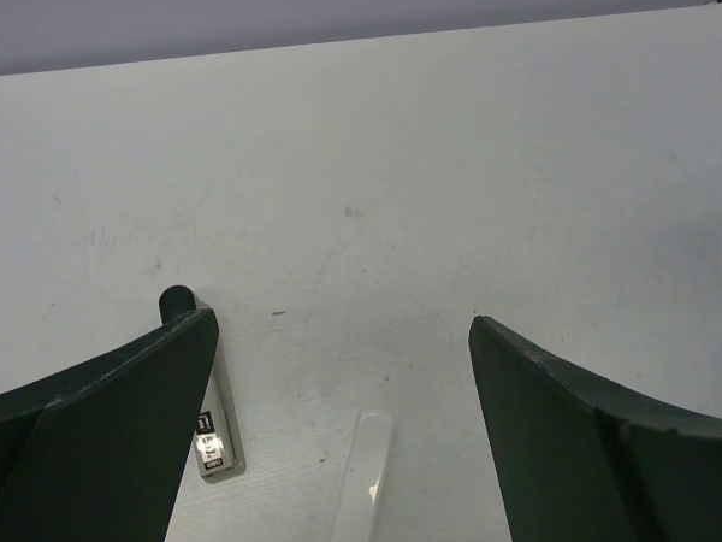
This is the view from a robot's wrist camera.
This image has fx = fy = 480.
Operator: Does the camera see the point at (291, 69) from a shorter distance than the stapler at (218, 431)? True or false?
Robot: False.
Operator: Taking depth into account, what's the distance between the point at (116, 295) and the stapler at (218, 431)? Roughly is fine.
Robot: 17 centimetres.
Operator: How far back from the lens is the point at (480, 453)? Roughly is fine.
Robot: 38 centimetres.
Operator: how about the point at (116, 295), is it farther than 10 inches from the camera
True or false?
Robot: True.
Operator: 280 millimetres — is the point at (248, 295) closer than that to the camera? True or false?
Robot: False.
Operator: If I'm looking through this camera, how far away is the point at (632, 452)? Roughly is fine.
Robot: 6 centimetres.
